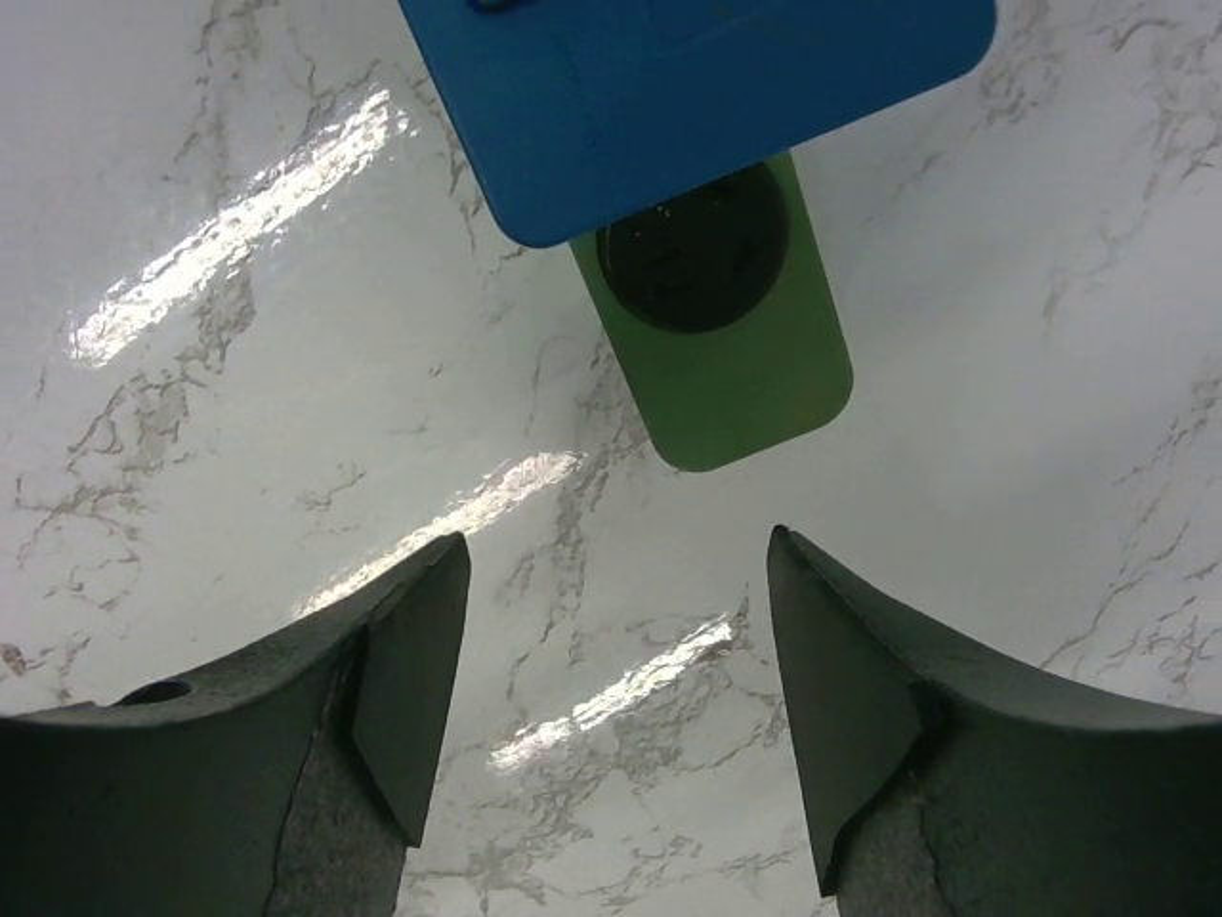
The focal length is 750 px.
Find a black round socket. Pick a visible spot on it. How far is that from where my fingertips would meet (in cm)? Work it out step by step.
Where the fingertips would meet: pixel (613, 555), depth: about 14.9 cm
Black round socket: pixel (690, 262), depth: about 14.4 cm
Ahead = object depth - fingertip depth = 14.4 - 14.9 = -0.5 cm
Right of the fingertips: about 1.5 cm
Down from the fingertips: about -5.7 cm
Distance = sqrt(ahead^2 + right^2 + down^2) = sqrt((-0.5)^2 + 1.5^2 + (-5.7)^2) = 5.9 cm
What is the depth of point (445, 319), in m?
0.175
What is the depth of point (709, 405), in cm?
15.8
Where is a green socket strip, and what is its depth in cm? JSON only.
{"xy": [736, 390], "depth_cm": 15.7}
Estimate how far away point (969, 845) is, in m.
0.065
